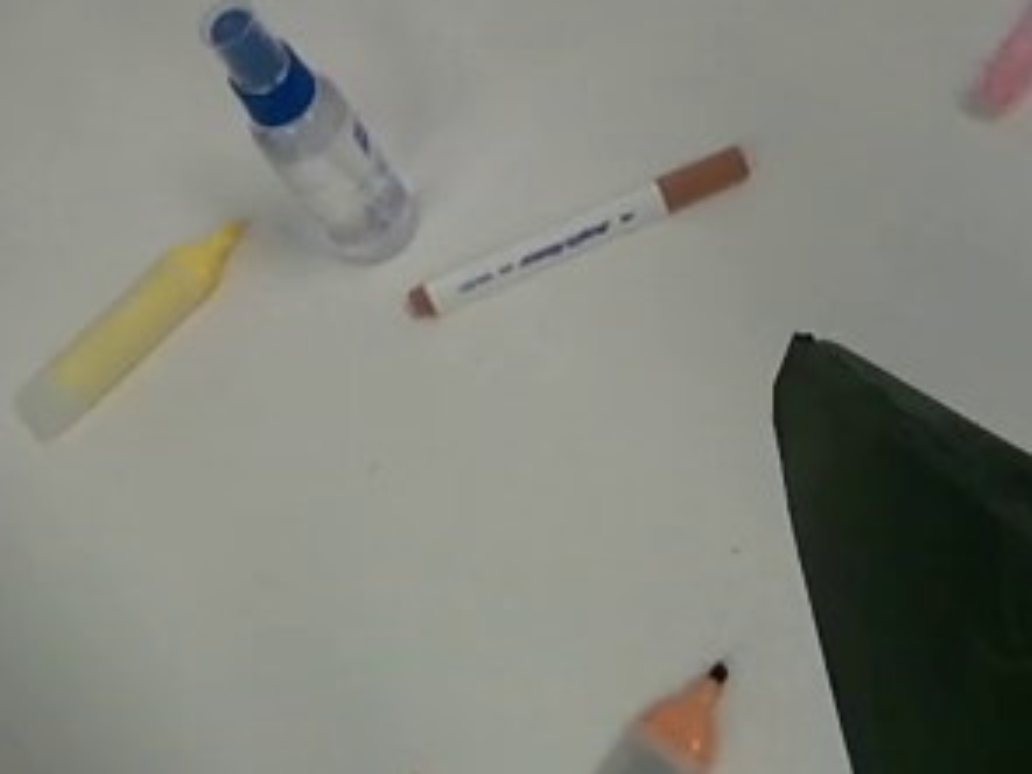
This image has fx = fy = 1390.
Does the width of the blue-capped bottle @ x=306, y=127 exceed 7 cm? True or false?

False.

